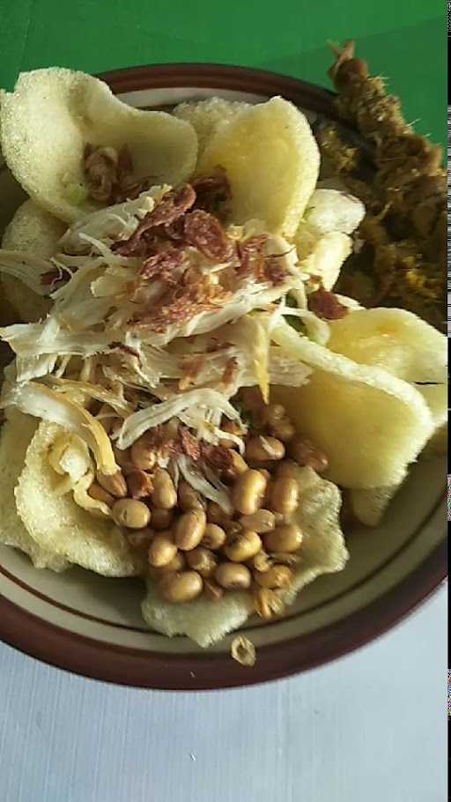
Please work out how wide the pile of peanuts is. Roughly is fine.

About 63 millimeters

depth from camera for the pile of peanuts
Roughly is fine.

About 415 millimeters

How far away does the crispy cracker piece at pixel [354, 415] sit from the point where this was shot? Roughly is fine.

About 410 millimeters

